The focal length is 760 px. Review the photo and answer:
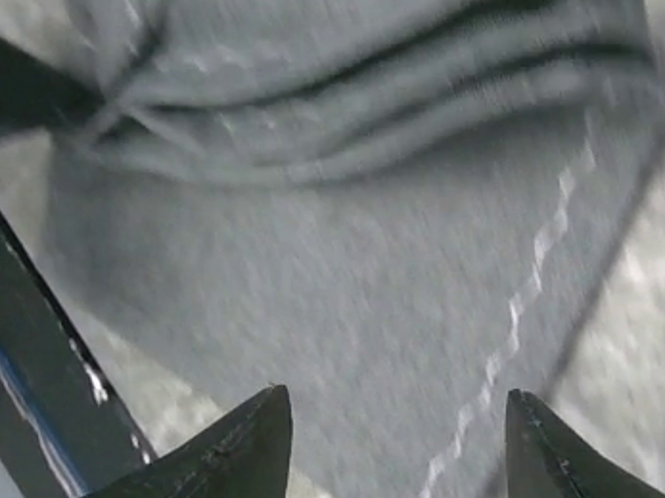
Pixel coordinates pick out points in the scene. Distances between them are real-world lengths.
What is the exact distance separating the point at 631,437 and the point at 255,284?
0.167 m

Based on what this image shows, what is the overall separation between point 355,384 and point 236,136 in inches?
4.26

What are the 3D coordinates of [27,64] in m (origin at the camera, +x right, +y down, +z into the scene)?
(-0.115, -0.070, 0.308)

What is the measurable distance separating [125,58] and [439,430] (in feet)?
0.634

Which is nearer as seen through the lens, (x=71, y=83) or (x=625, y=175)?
(x=625, y=175)

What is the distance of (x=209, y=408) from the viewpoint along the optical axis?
36.2 centimetres

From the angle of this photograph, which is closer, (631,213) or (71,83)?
(631,213)

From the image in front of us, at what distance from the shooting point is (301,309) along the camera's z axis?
31.6 centimetres

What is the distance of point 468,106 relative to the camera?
0.237m

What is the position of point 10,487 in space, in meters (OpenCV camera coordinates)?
(-0.197, 0.147, 0.473)

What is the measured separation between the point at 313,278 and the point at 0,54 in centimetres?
14.3

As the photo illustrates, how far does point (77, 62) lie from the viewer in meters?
0.371

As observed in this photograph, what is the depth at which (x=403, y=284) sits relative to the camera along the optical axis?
0.933 feet

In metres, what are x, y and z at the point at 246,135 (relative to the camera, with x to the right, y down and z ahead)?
(-0.032, -0.043, 0.299)

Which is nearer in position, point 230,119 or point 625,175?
point 625,175

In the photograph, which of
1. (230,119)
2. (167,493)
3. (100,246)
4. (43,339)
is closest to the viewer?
(167,493)

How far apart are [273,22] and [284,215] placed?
0.242 feet

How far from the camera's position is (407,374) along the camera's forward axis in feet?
0.952

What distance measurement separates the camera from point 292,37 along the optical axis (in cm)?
28.3

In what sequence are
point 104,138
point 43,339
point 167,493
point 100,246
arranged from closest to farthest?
point 167,493 < point 104,138 < point 100,246 < point 43,339

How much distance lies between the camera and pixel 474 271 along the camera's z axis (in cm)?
26.5

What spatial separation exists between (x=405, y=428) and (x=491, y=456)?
0.038 meters

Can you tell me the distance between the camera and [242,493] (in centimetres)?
11.1
